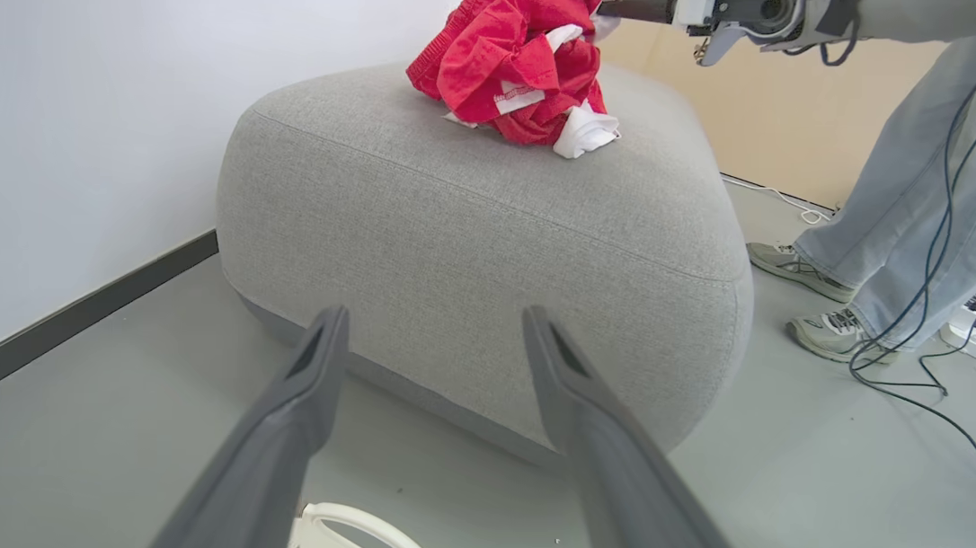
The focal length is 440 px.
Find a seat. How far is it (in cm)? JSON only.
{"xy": [480, 243], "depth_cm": 36.3}
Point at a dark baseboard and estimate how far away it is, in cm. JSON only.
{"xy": [41, 331], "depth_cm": 50.3}
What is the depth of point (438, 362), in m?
0.420
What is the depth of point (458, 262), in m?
0.371
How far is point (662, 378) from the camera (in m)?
0.348
